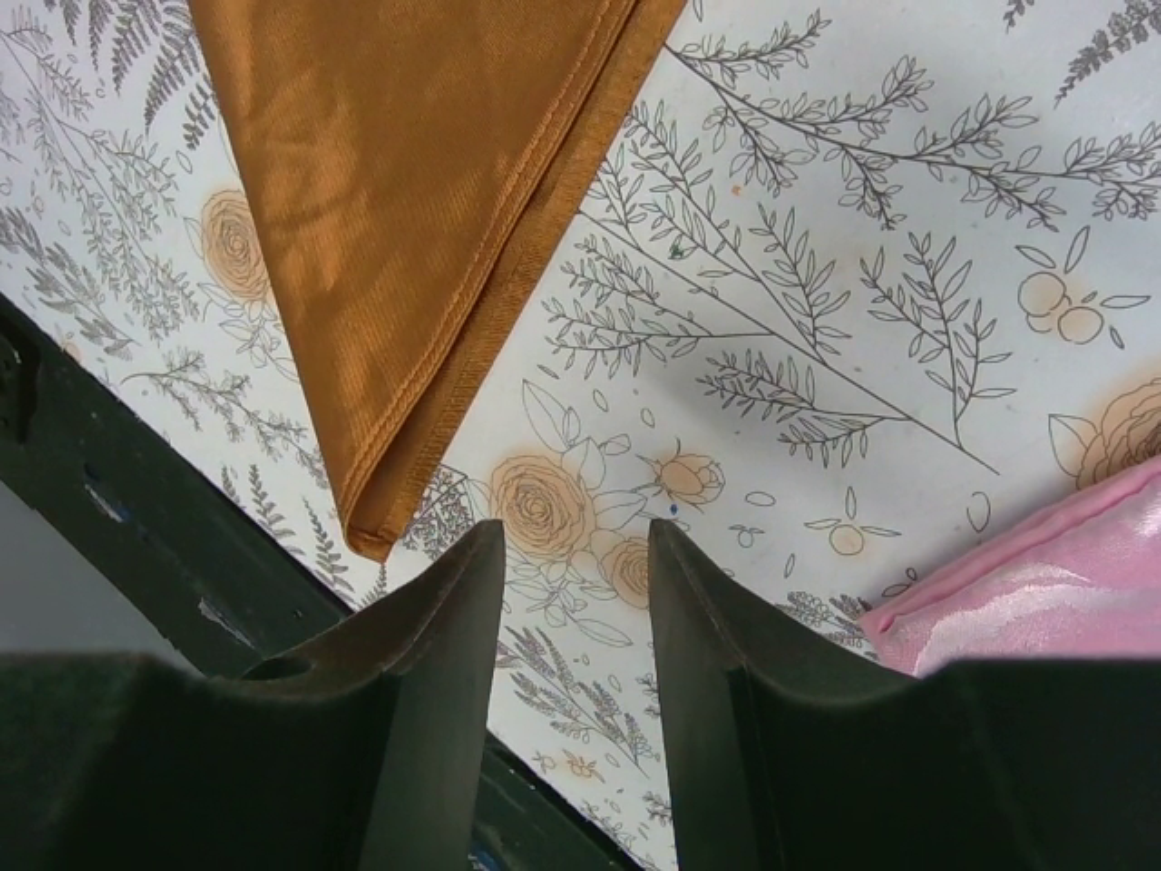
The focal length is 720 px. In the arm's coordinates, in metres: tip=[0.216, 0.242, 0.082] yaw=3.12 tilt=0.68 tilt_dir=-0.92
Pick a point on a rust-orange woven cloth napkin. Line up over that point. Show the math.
Rust-orange woven cloth napkin: at (421, 140)
Spot straight below the gripper: (683, 436)
Offset right in the image ≈ -0.081 m
Offset up in the image ≈ 0.080 m
Image right, in the arm's axes = (cos(yaw), sin(yaw)) = (cos(3.12), sin(3.12)) = (-1.000, 0.022)
Image up, in the arm's axes = (-sin(yaw), cos(yaw)) = (-0.022, -1.000)
Move = offset right · image right + offset up · image up = -0.081 · (-1.000, 0.022) + 0.080 · (-0.022, -1.000) = (0.079, -0.082) m
Goal = tip + move = (0.216, 0.242) + (0.079, -0.082) = (0.295, 0.160) m
Length of the move = √(0.079² + (-0.082)²) = 0.114 m
Lined up to begin with (within 0.02 m)? 0.114 ≥ 0.02, so no
